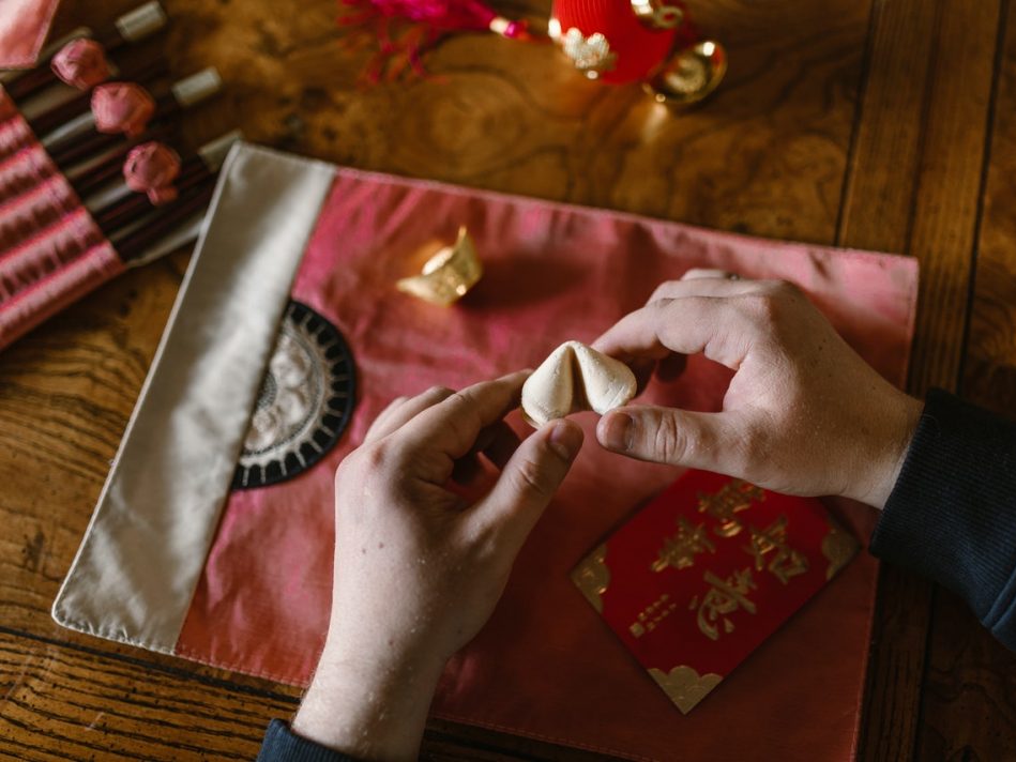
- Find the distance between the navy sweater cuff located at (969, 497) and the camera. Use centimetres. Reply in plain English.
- The distance from the camera to the navy sweater cuff located at (969, 497) is 52.8 cm.
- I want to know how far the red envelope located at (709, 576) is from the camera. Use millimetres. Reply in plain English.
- The camera sees the red envelope located at (709, 576) at a depth of 590 mm.
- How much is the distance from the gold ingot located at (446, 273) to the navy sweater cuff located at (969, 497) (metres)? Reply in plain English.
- The real-world distance between the gold ingot located at (446, 273) and the navy sweater cuff located at (969, 497) is approximately 0.308 m.
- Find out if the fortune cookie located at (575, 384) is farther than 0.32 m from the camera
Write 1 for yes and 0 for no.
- 1
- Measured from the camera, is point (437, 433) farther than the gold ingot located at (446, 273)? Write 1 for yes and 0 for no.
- 0
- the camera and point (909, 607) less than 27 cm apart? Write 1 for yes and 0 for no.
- 0
